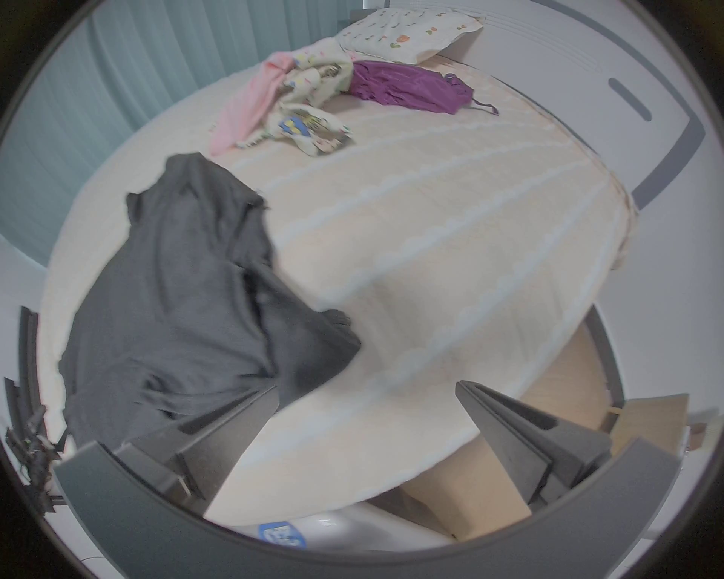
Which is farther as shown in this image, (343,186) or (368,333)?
(343,186)

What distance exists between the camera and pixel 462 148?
22.7 cm

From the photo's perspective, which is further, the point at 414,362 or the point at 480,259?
the point at 480,259

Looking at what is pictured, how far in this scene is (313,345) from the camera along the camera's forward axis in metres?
0.14

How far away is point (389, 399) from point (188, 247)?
24.6 centimetres

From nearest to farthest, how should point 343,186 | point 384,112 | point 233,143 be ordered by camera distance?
point 343,186 < point 233,143 < point 384,112

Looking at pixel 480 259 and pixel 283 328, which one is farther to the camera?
pixel 480 259

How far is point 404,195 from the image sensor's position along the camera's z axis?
0.630ft

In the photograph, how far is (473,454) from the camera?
0.388 ft

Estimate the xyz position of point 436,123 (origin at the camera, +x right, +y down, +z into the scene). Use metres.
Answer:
(0.124, -0.277, 0.251)

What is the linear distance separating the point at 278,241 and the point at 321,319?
91 millimetres

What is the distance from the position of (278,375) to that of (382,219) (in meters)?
0.16

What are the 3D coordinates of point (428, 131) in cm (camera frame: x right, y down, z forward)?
(10.3, -24.1, 23.9)

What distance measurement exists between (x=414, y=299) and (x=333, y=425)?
0.12m

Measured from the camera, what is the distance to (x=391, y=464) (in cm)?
11.7

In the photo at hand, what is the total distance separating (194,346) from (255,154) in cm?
25.4

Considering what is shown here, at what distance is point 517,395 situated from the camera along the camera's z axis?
13.0cm

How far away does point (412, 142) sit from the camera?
22.7 cm

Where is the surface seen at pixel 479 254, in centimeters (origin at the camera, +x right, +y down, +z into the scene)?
(11.3, -3.4, 16.8)

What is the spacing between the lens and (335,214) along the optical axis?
0.18 m

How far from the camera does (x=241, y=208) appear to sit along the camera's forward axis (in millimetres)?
175

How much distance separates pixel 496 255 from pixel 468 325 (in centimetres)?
8.1

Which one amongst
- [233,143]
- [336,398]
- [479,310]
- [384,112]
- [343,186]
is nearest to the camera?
[336,398]
